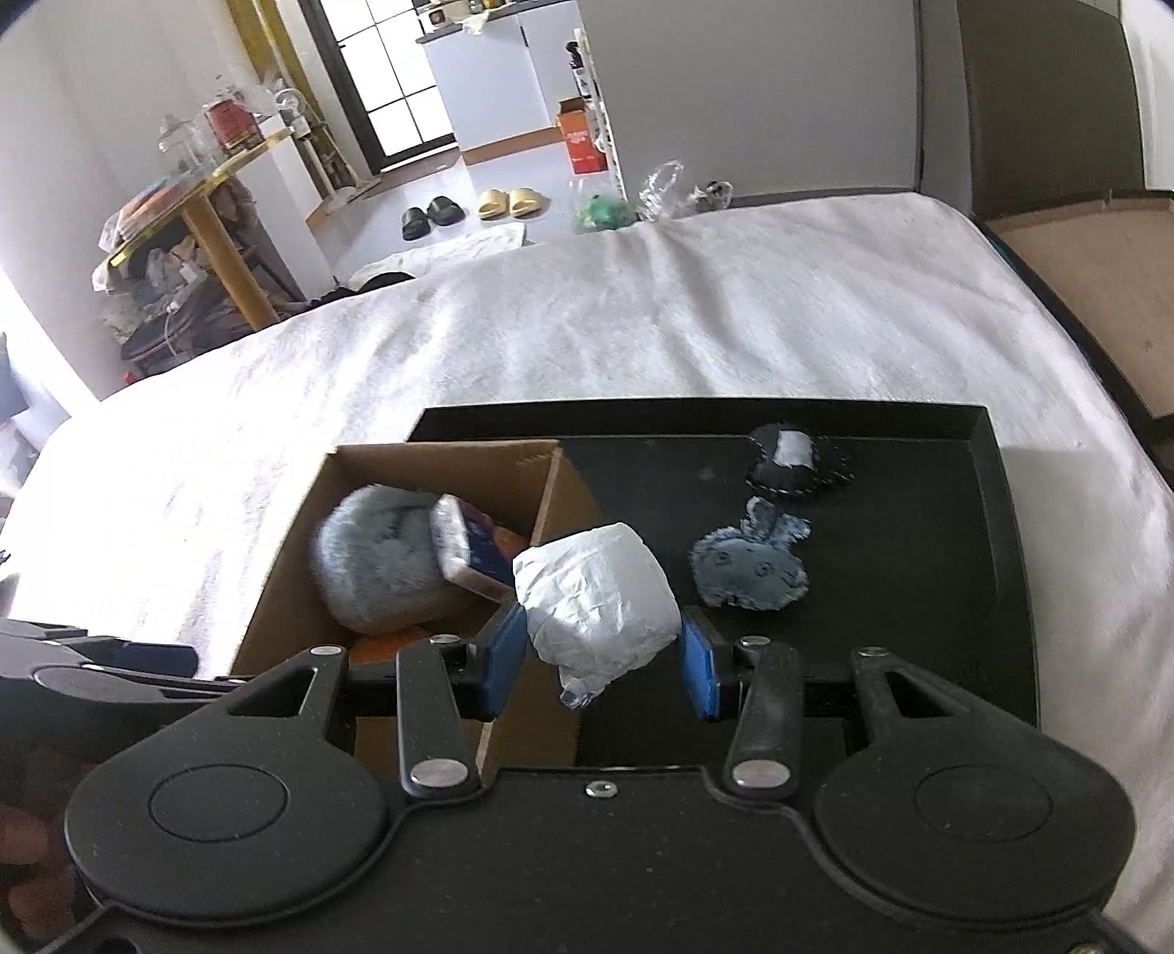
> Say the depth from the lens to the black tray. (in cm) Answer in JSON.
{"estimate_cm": 26.7}
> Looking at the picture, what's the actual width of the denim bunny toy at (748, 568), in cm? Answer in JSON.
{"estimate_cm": 5.6}
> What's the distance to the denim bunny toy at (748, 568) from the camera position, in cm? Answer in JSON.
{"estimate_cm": 27.0}
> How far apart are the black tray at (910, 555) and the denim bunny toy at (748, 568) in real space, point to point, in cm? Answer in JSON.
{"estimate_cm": 9.7}
